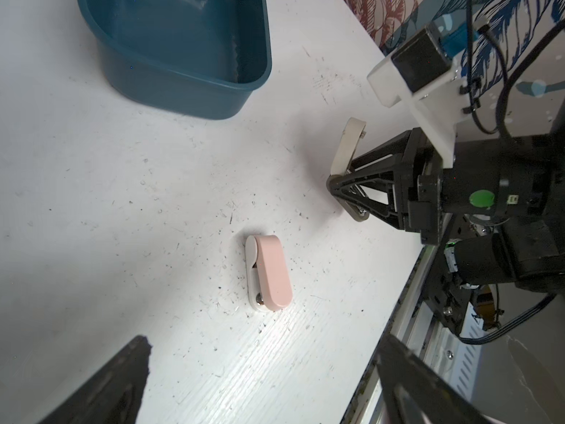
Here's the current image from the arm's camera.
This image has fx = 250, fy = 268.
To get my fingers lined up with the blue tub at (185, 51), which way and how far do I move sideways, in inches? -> left: 3.4
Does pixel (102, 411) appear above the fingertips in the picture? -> no
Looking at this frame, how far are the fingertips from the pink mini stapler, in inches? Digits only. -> 4.3
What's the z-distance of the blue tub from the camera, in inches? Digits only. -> 11.4
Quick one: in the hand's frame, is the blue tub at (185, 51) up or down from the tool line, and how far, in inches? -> up: 4.4
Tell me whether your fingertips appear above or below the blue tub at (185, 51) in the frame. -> below
